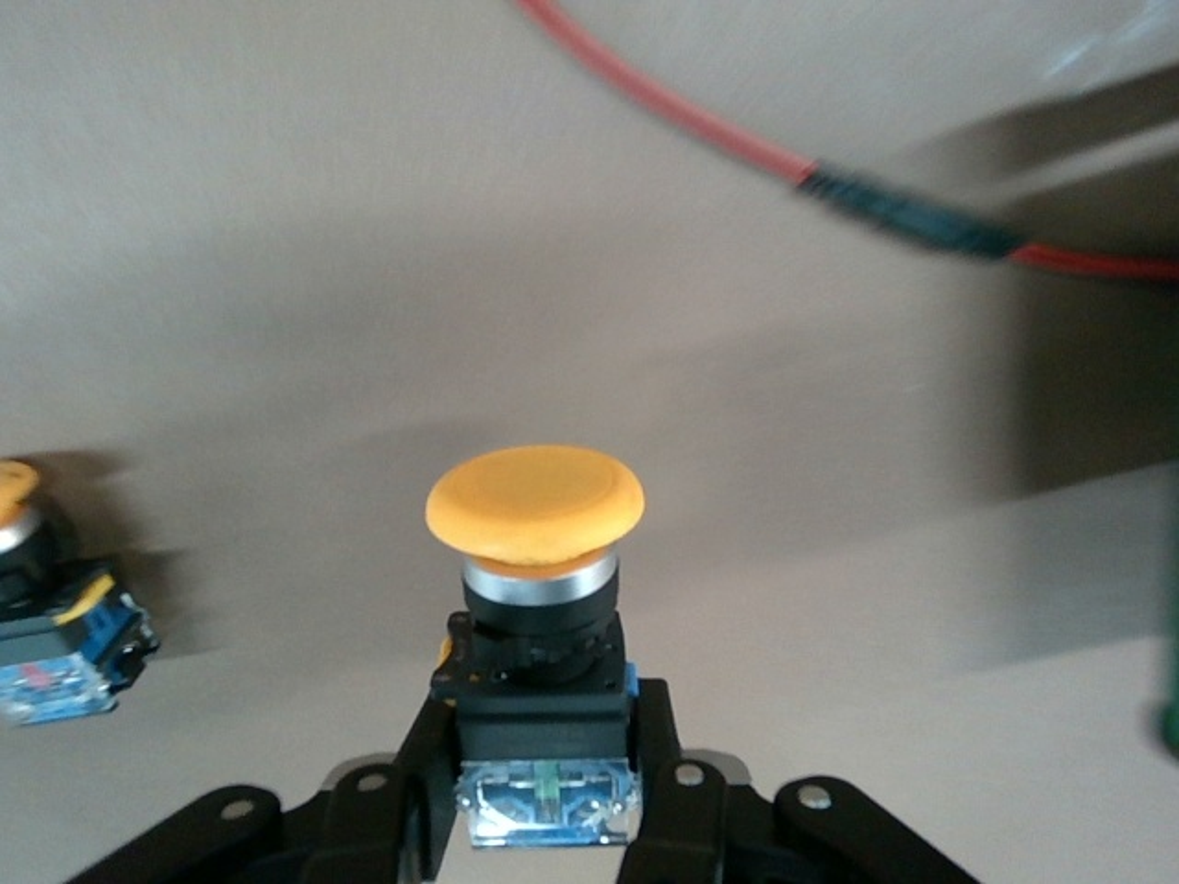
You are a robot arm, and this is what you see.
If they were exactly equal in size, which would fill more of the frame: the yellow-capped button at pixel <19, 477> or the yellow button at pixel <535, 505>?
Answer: the yellow button
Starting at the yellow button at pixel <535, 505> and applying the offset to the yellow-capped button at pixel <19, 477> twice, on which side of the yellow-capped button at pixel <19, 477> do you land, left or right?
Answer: left
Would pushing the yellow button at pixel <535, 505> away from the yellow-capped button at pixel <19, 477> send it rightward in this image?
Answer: yes
